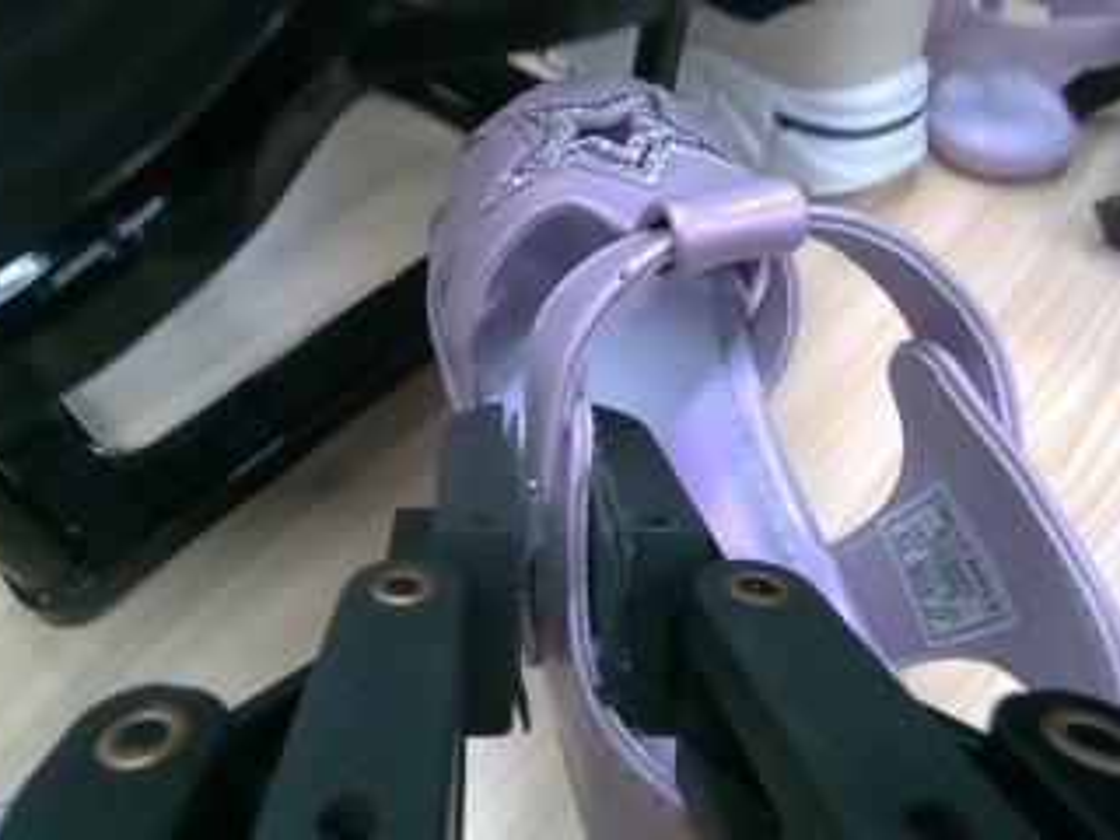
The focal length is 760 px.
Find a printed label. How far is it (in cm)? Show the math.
Position in the image: (964, 603)
Edge pixels: (916, 500), (976, 639)
Size in pixels = sqrt((976 - 916)^2 + (639 - 500)^2) = 151 px
Real size ≈ 2.2 cm
Distance from the camera = focal length * real size / size in pixels = 760 * 2.2 / 151 = 11.1 cm
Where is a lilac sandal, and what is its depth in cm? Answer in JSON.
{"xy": [586, 306], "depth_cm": 9.2}
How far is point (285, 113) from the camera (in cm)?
15.2
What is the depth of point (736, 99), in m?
0.29
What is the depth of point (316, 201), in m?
0.29
